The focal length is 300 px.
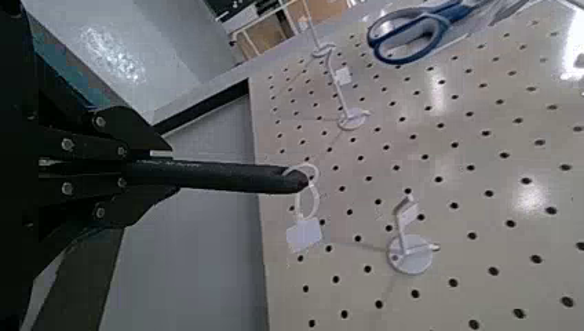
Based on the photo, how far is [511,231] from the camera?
0.734ft

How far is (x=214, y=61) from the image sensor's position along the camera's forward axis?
11.338 ft

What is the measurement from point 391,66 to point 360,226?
22.4cm

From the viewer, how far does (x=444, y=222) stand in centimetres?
24.8

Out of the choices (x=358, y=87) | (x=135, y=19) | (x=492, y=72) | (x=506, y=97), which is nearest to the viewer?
(x=506, y=97)

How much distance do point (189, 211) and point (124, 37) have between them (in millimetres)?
1843

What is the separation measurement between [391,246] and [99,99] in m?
0.238

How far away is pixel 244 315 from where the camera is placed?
1.003 ft

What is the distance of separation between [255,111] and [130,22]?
79.13 inches

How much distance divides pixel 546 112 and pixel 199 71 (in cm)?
294.2

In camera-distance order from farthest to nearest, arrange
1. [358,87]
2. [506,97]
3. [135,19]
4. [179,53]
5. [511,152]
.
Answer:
[179,53] → [135,19] → [358,87] → [506,97] → [511,152]

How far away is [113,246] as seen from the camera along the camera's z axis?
17.59 inches

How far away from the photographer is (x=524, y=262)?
0.688ft

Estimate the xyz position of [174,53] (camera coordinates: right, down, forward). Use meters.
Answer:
(-0.977, -0.941, 2.433)

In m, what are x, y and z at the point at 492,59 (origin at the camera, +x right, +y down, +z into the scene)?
(0.218, -0.118, 0.323)

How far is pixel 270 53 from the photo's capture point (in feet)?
1.808

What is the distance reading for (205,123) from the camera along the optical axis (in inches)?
21.75

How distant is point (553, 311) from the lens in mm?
190

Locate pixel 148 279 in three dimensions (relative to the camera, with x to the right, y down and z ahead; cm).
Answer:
(-19.2, 14.8, 39.2)

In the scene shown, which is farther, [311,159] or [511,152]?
[311,159]

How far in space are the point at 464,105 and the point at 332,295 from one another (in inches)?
9.05

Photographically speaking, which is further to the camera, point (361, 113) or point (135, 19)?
point (135, 19)
